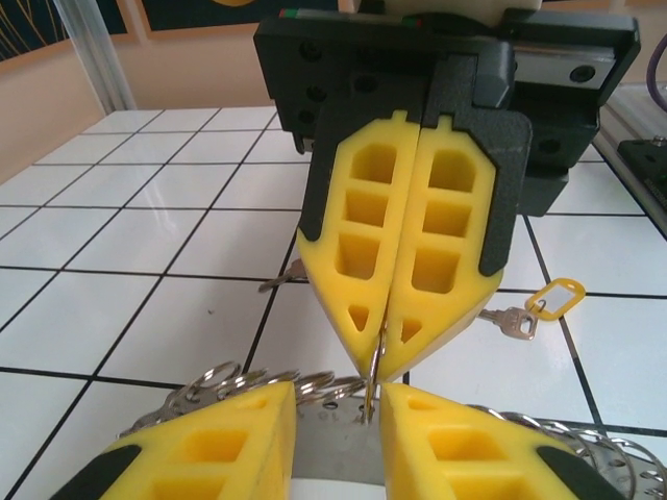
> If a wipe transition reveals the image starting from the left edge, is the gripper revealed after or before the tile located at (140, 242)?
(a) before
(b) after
b
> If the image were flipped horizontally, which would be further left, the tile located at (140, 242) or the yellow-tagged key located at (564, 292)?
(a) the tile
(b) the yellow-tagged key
b
